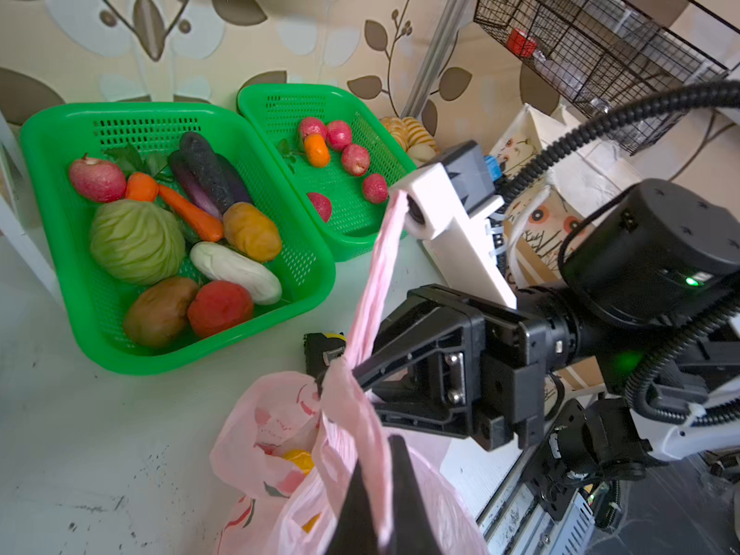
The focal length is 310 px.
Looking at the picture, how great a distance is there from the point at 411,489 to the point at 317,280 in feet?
1.193

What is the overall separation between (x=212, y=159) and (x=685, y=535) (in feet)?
3.071

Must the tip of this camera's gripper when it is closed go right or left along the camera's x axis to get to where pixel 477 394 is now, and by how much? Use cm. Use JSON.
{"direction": "right", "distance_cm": 5.3}

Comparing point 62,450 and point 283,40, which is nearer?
point 62,450

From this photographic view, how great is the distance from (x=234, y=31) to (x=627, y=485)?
36.95 inches

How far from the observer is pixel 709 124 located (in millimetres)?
464

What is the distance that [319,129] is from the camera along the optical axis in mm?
638

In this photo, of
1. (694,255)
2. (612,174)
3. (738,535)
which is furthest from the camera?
(738,535)

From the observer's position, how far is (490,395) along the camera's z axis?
0.159 m

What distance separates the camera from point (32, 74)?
414mm

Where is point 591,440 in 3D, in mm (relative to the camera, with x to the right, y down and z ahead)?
(316, 217, 425)

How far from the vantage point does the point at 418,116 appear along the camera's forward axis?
0.883 m

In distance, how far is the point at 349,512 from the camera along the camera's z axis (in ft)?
0.214

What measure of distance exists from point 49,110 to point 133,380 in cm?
32.9

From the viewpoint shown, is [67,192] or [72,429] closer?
[72,429]

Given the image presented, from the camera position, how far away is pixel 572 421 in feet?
1.527

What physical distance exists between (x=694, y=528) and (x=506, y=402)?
26.75 inches

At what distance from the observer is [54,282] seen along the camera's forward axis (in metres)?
0.310

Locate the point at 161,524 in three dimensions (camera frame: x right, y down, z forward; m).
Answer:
(-0.202, 0.225, 0.311)

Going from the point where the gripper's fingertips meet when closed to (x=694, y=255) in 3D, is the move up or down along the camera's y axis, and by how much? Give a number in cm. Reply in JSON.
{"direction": "up", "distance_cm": 6.0}

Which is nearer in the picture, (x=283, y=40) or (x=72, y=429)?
(x=72, y=429)

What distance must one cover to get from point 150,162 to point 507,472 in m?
0.687

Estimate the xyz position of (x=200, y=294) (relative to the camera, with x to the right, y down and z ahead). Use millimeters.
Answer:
(-193, 19, 366)

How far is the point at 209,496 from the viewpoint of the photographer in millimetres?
333

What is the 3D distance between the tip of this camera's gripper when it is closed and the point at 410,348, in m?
0.063

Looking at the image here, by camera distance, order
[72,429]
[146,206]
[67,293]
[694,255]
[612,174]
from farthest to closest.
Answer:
[612,174], [146,206], [72,429], [67,293], [694,255]

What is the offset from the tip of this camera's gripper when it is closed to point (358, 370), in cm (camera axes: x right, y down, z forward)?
(-0.9, -0.8, 5.8)
